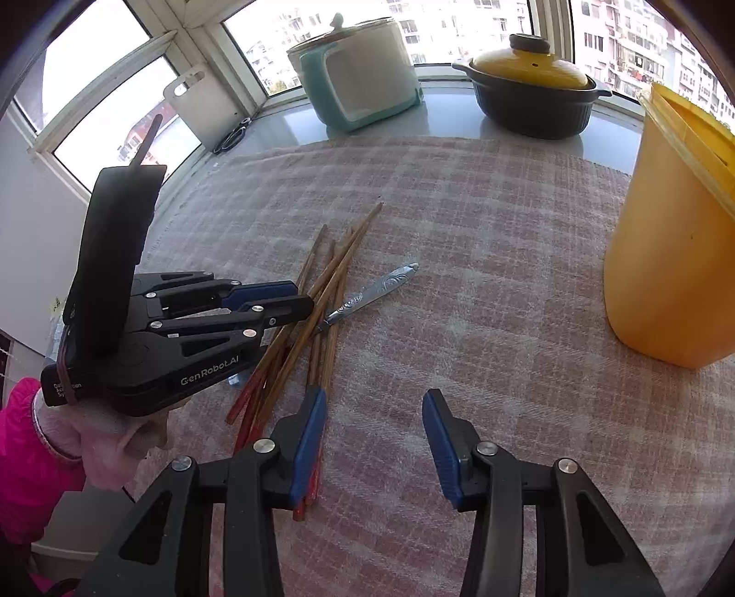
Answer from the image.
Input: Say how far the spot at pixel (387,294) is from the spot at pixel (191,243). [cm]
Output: 31.3 centimetres
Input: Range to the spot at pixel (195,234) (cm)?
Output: 34.5 centimetres
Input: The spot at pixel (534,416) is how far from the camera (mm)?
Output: 138 millimetres
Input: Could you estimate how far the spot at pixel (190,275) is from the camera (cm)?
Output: 17.7 centimetres
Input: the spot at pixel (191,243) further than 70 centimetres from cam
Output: no
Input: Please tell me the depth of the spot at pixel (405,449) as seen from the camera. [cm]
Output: 15.4 centimetres
